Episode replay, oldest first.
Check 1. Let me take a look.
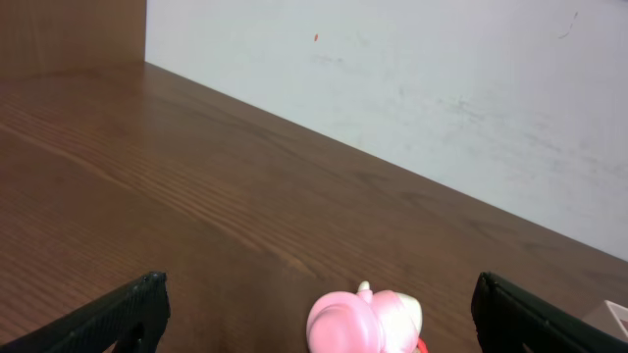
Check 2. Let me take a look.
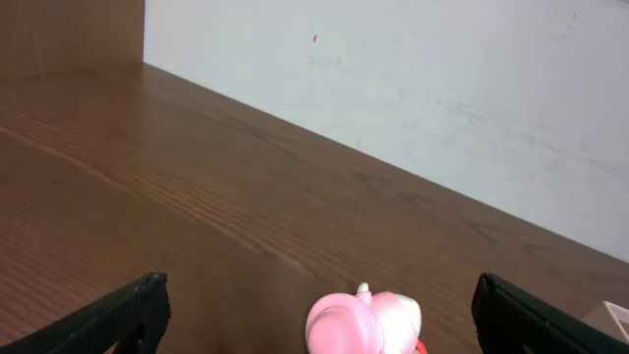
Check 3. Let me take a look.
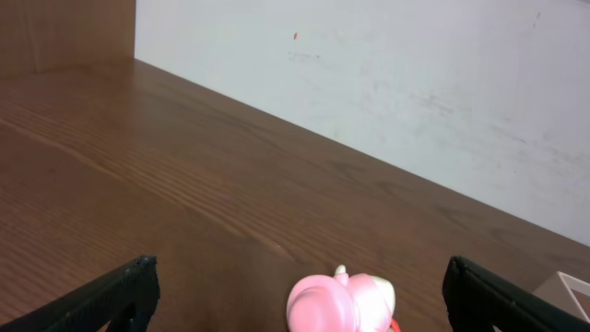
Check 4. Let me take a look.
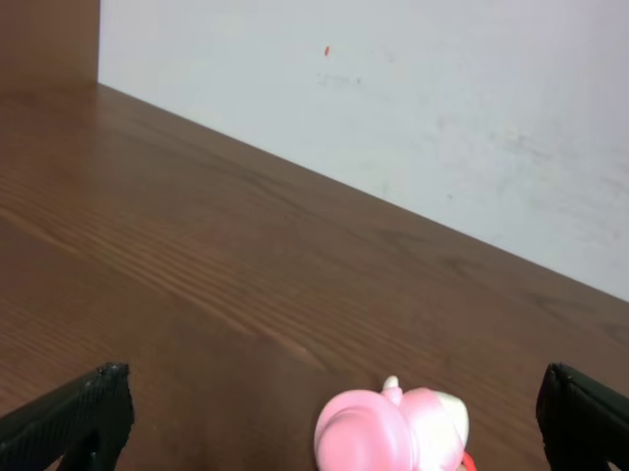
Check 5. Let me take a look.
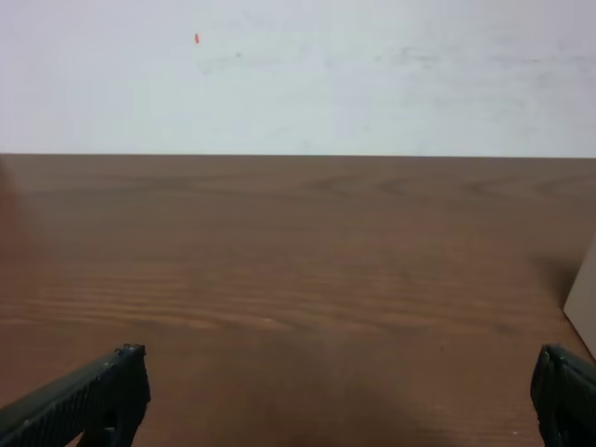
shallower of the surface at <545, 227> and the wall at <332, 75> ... The surface at <545, 227>
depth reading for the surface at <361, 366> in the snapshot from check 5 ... 294 mm
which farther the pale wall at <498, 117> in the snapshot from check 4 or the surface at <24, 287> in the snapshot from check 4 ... The pale wall at <498, 117> in the snapshot from check 4
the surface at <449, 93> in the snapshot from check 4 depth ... 545 mm
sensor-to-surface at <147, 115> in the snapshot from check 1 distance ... 508 mm
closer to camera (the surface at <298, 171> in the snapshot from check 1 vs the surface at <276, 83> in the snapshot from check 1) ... The surface at <298, 171> in the snapshot from check 1
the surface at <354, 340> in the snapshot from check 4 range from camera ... 368 mm
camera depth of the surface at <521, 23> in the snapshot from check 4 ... 489 mm
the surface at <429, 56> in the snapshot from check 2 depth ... 531 mm
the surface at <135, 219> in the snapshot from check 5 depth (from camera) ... 494 mm
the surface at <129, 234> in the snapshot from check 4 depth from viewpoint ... 403 mm
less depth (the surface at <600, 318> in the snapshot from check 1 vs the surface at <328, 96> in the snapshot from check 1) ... The surface at <600, 318> in the snapshot from check 1
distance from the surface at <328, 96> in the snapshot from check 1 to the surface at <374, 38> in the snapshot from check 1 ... 132 mm
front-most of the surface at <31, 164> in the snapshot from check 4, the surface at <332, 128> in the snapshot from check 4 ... The surface at <31, 164> in the snapshot from check 4
